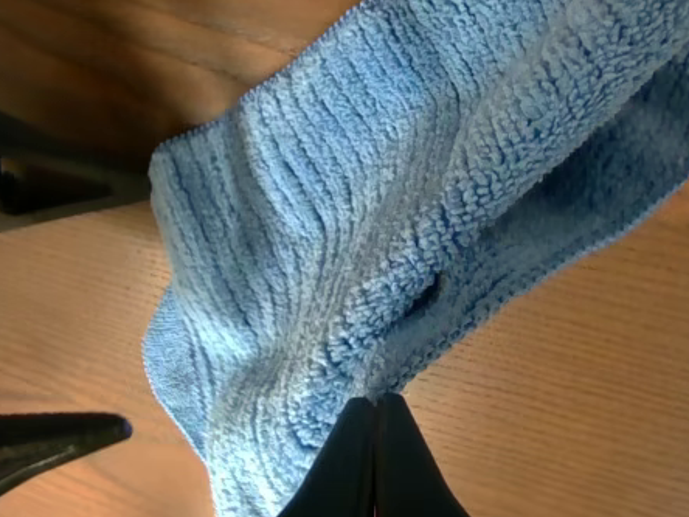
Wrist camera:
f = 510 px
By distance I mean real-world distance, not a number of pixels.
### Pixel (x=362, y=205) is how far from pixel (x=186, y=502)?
Measured in 3D, the distance from pixel (x=186, y=502) to pixel (x=362, y=205) is 24.2 cm.

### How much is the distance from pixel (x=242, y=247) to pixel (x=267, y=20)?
Measured point to point, pixel (x=242, y=247) and pixel (x=267, y=20) are 7.9 cm apart.

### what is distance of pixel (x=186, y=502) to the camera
The range from the camera to pixel (x=186, y=502) is 31.0 cm.

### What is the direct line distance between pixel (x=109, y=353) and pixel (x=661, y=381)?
From pixel (x=109, y=353) to pixel (x=661, y=381) it is 25.6 cm.

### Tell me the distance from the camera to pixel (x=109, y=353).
The camera depth at pixel (x=109, y=353) is 26.7 cm.

